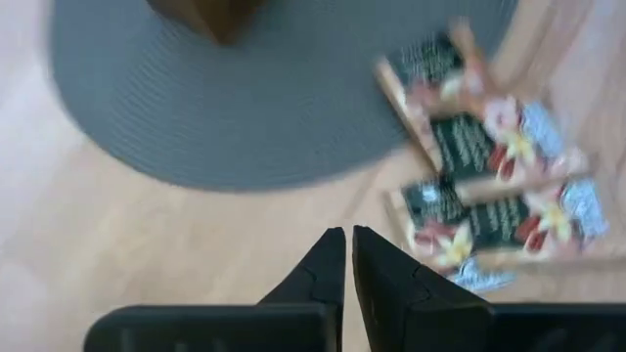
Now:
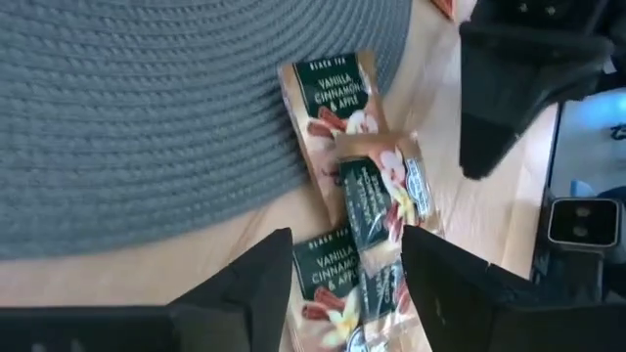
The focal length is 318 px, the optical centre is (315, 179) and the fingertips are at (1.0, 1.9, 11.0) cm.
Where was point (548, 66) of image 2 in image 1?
out of view
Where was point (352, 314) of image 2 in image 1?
[464, 244]
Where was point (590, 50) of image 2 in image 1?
out of view
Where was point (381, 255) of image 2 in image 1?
[489, 195]
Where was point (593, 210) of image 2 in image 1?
out of view
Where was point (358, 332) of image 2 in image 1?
[471, 261]
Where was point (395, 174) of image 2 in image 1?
[504, 121]
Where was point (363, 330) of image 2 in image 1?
[476, 260]
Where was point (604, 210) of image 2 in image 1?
out of view
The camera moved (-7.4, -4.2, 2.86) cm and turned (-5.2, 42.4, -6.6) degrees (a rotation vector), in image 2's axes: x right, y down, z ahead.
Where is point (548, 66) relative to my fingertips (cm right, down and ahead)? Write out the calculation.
In image 1: out of view, so can't triangulate
Depth by eye: about 14.0 cm
Right of the camera: about 10.4 cm
Down from the camera: about -5.1 cm
Offset = (right, down, depth) - fingertips = (10.4, -5.1, 14.0) - (1.0, 1.9, 11.0) = (9.4, -7.0, 3.0) cm
Between the fingers? no
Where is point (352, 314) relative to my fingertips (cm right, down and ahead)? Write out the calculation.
In image 1: (464, 244)
Lens distortion: small
With the camera's turn undone = (464, 244) rotated by (5.2, -42.4, 6.6) degrees = (210, 213)
Parallax in x = 210 - 352 = -142 px
Pixels from centre = 210 - 315 = -105 px
Depth = (focal length * move right - pixels from centre * move ahead) / parallax = (318 * (-7.4) - (-105) * 2.86) / (-142) = (-2353.2 - (-300.3)) / (-142) = -2052.9 / (-142) = 14.5 cm
Right of the camera = (x - centre x) * depth / focal length = (352 - 315) * 14.5 / 318 = 1.7 cm
Down from the camera = (y - centre y) * depth / focal length = (314 - 179) * 14.5 / 318 = 6.2 cm
Offset = (right, down, depth) - fingertips = (1.7, 6.2, 14.5) - (1.0, 1.9, 11.0) = (0.7, 4.3, 3.5) cm
Between the fingers? no
